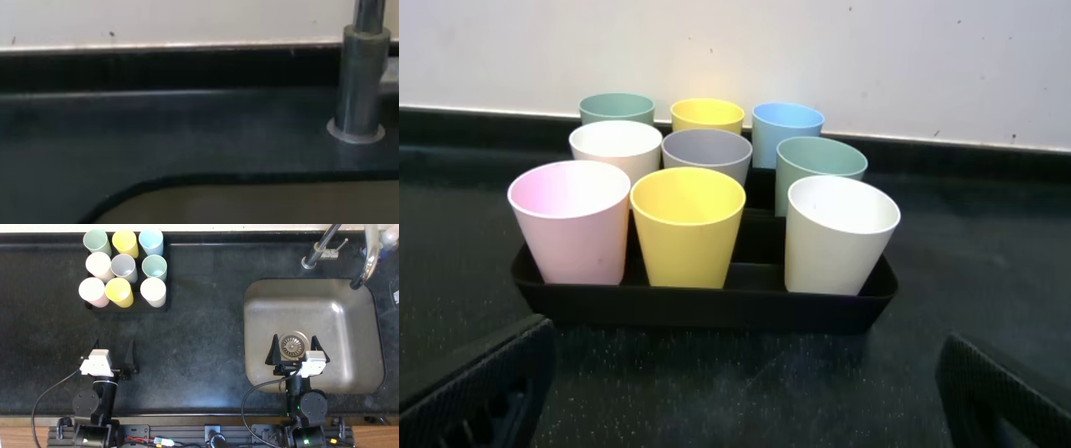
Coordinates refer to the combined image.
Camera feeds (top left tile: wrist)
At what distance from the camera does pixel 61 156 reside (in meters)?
0.417

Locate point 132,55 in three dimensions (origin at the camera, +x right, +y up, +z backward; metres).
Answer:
(-0.066, 0.056, -0.489)

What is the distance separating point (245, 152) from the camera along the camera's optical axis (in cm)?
40.7

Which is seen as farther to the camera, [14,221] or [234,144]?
[234,144]

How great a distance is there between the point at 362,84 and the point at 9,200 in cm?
28.2

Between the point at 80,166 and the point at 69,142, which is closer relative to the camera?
the point at 80,166

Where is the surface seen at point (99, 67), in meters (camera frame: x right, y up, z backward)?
(-0.098, 0.044, -0.496)

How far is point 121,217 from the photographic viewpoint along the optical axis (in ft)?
1.190

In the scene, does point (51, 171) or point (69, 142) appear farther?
point (69, 142)

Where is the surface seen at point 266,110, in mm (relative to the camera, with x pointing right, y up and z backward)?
(63, 2, -466)

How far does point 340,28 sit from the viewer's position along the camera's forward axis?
1.598ft

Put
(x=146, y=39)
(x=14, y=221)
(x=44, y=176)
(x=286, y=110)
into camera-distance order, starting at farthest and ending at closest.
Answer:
1. (x=146, y=39)
2. (x=286, y=110)
3. (x=44, y=176)
4. (x=14, y=221)

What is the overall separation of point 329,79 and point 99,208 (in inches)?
10.27

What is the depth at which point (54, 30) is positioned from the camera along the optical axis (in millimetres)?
492

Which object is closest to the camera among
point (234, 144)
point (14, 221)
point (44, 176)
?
point (14, 221)

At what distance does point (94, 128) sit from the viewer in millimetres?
450

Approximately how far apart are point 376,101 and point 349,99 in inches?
0.87

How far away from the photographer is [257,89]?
501 millimetres

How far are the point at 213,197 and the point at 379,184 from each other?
5.02 inches

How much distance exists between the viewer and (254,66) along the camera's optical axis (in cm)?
49.1

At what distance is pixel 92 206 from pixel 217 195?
92 mm

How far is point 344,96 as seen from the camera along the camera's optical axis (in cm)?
40.8

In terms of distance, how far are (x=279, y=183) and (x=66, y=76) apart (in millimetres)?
244
